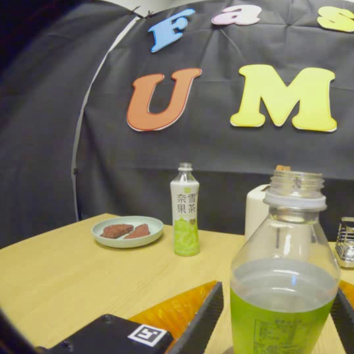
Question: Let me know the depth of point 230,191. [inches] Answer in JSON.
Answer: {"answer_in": 25.7}

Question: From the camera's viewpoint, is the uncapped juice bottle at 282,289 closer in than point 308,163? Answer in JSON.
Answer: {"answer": true}

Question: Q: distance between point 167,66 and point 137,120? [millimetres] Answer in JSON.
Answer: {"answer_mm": 313}

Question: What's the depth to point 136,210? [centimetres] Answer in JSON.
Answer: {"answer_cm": 83.3}

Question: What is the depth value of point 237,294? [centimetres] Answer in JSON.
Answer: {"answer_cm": 10.0}

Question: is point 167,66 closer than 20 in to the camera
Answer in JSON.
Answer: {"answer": false}

